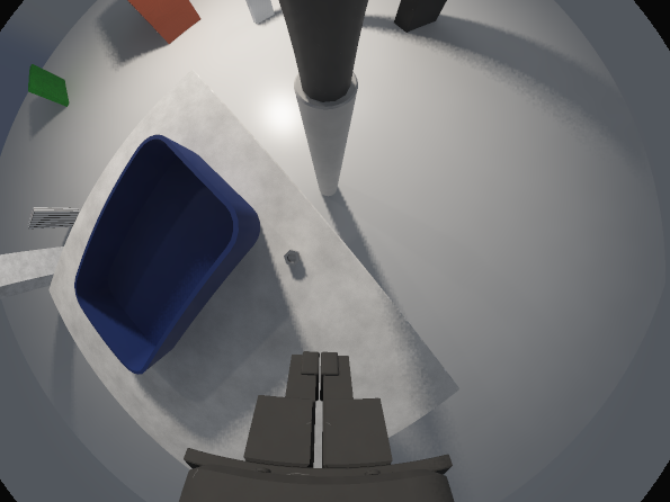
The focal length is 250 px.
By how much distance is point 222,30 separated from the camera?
1076 mm

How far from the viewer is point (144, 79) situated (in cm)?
108.5

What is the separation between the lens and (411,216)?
122.2 centimetres

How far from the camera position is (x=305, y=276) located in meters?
0.331

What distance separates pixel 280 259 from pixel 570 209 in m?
2.080

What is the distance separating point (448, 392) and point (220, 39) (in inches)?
80.14

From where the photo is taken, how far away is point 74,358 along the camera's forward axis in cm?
126.1

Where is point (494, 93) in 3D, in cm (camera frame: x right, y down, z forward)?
(105.7, -103.5, 116.1)

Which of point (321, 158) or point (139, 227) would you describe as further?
point (321, 158)

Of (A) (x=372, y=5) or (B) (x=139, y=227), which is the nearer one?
(B) (x=139, y=227)

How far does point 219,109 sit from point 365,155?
98.0 cm

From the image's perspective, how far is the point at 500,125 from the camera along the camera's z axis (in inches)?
46.55

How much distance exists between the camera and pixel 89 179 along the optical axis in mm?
1135

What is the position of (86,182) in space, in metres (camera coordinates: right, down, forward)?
(-1.871, -0.530, 1.136)

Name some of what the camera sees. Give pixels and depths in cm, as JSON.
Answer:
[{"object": "nut", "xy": [291, 262], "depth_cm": 31.9}, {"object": "bin", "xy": [160, 251], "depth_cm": 31.9}]

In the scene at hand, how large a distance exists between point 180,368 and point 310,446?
15.86 inches

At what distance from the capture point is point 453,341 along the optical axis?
1294 mm
